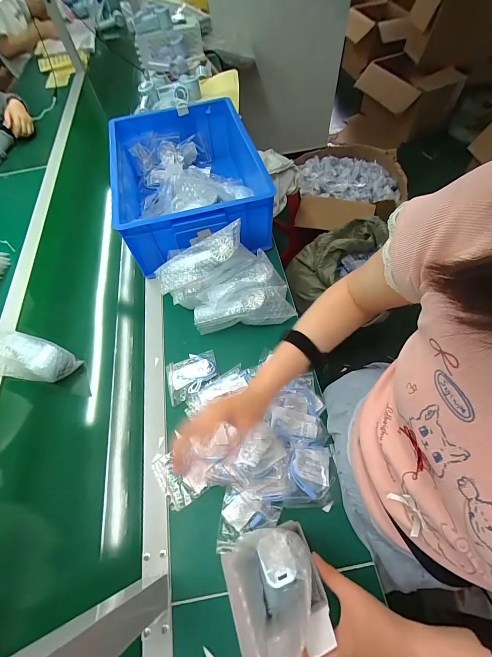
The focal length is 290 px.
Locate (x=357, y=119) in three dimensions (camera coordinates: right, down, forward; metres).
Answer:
(0.766, -1.429, 2.017)

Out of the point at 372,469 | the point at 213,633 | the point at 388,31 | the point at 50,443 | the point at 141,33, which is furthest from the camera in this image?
the point at 388,31

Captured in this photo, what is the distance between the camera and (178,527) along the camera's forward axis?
0.464 m

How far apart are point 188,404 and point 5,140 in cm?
117.1

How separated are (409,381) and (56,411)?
0.806m

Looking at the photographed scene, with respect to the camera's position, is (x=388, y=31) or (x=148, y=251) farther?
(x=388, y=31)

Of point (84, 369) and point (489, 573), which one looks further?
point (84, 369)

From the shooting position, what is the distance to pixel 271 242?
74.3cm

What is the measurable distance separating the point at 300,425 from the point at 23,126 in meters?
1.344

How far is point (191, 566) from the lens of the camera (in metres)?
0.442

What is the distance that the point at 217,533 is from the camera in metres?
0.459

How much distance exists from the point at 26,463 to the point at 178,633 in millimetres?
504

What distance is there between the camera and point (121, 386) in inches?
23.46

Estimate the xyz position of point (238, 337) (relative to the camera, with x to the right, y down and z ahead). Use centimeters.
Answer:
(-1.9, 2.1, 72.8)

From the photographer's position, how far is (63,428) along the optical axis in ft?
2.442

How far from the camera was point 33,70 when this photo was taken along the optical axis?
1.406m

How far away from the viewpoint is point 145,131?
2.762 feet

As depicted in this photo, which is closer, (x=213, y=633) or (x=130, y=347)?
(x=213, y=633)

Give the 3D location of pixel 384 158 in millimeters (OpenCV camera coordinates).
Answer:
(668, -817, 1418)

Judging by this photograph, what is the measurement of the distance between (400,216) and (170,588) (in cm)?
56.7

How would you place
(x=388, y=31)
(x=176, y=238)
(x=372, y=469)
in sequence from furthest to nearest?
(x=388, y=31) → (x=176, y=238) → (x=372, y=469)

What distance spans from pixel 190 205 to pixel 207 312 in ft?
0.844

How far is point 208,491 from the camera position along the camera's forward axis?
0.479 metres
